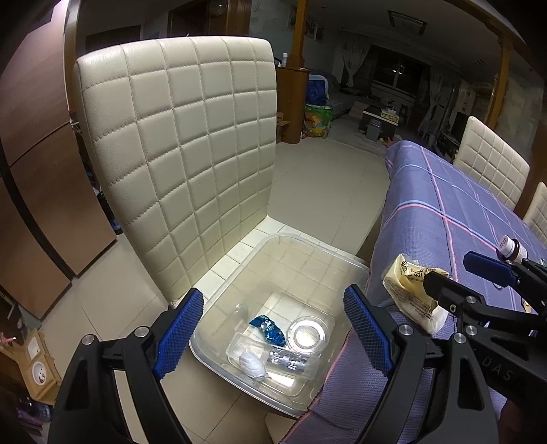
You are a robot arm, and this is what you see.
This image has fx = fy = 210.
Q: distance between the blue wrapper at (268, 330) and the bin at (308, 243)?
(A) 19.0 cm
(B) 39.7 cm
=> (A) 19.0 cm
Need to know the nearer one: the surface at (223, 315) or the blue wrapper at (268, 330).
(A) the blue wrapper at (268, 330)
(B) the surface at (223, 315)
=> (B) the surface at (223, 315)
Between the white wad at (251, 364) and the surface at (267, 128), which is at greater depth?
(A) the surface at (267, 128)
(B) the white wad at (251, 364)
=> (A) the surface at (267, 128)
